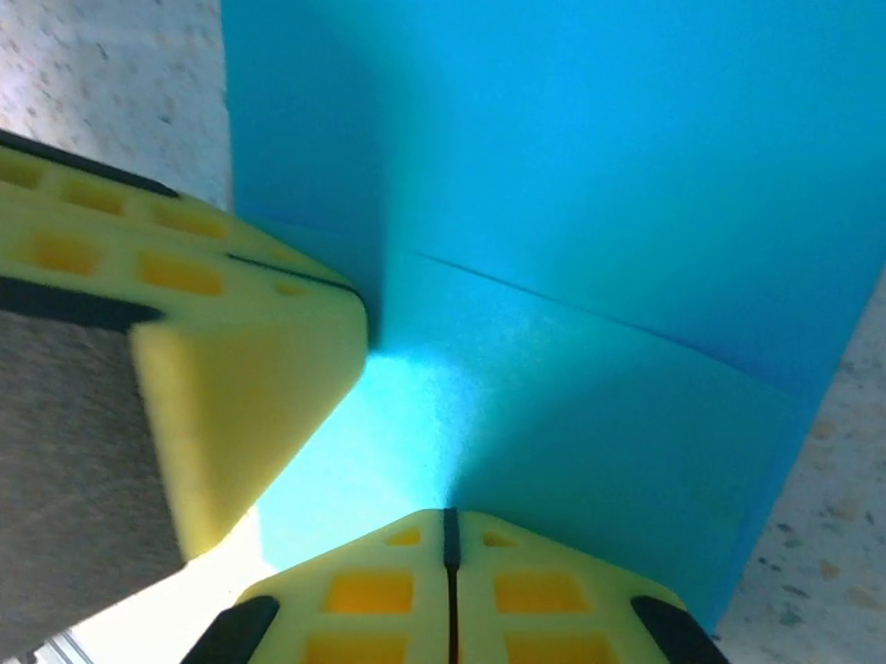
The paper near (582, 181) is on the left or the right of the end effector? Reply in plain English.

Right, as far as I can tell.

